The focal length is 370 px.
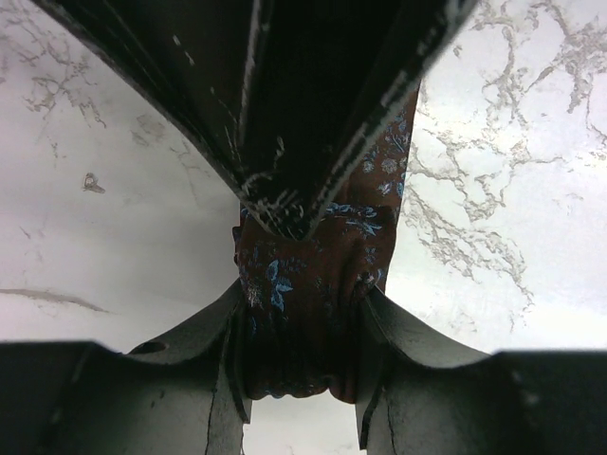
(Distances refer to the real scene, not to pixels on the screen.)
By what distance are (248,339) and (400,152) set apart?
79mm

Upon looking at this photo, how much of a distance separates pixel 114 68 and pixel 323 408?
0.166 meters

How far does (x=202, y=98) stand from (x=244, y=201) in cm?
2.9

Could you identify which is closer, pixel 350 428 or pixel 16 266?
pixel 16 266

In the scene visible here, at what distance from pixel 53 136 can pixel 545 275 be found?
8.67 inches

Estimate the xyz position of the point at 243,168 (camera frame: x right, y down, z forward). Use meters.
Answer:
(-0.015, -0.014, 0.085)

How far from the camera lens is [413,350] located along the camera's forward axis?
0.070 m

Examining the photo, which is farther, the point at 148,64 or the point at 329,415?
the point at 329,415

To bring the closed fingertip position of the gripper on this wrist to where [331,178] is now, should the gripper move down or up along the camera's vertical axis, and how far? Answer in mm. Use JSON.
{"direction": "up", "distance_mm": 30}

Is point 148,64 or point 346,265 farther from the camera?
point 346,265

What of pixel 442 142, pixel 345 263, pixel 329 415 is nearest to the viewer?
pixel 345 263

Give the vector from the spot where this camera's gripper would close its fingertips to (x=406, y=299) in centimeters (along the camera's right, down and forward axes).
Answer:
(4.6, 1.3, 2.0)

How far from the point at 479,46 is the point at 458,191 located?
59 millimetres

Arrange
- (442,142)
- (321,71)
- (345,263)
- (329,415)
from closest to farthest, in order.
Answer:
(321,71) → (345,263) → (442,142) → (329,415)

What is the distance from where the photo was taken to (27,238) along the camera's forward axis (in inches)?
6.08

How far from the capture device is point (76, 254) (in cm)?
15.7

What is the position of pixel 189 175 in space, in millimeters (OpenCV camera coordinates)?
(-49, -22, 153)

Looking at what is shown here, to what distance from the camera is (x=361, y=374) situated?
105 mm

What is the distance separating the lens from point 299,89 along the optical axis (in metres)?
0.068

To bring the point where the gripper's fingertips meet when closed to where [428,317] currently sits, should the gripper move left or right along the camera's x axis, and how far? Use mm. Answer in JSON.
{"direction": "right", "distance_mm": 57}

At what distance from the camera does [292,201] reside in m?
0.091

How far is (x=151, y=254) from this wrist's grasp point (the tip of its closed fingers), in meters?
0.067

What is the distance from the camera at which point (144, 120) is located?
14.7 cm

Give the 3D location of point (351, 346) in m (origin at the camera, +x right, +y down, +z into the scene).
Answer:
(0.013, 0.037, 0.116)

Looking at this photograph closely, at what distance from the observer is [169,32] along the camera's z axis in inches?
2.47

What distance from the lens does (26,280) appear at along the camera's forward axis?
15.8 centimetres

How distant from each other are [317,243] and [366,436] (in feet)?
0.179
